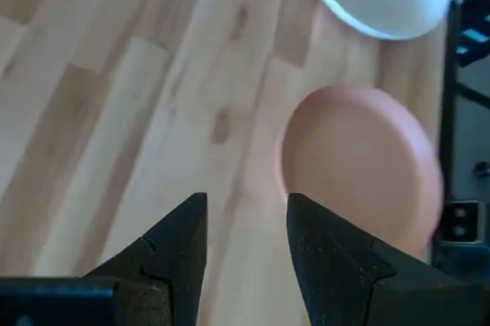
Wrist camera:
Prompt: In the approach direction, what's the distance between the fingertips and the salmon plate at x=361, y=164? I need it in centimetres. Leave out the unit.
Response: 25

Prompt: Operator question: is the salmon plate on the right of the gripper? Answer yes or no.
Response: Yes.

